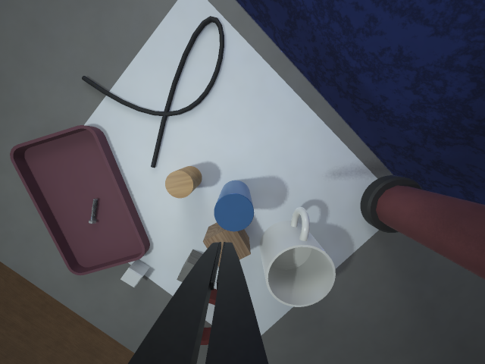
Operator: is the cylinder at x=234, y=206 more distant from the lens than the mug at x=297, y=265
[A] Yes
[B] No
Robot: [B] No
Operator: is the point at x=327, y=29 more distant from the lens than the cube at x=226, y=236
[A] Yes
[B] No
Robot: [A] Yes
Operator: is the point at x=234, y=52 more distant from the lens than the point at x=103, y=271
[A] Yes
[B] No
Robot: [B] No
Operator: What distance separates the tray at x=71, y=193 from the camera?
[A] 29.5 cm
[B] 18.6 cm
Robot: [A] 29.5 cm
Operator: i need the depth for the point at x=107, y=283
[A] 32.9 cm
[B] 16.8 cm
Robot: [A] 32.9 cm
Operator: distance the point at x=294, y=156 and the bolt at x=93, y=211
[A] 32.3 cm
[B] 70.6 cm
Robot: [A] 32.3 cm
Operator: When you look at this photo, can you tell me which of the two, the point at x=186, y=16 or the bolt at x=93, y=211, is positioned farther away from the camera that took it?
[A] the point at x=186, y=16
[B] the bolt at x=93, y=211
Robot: [B] the bolt at x=93, y=211
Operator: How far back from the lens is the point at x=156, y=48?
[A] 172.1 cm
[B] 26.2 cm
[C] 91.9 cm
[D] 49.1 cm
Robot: [B] 26.2 cm
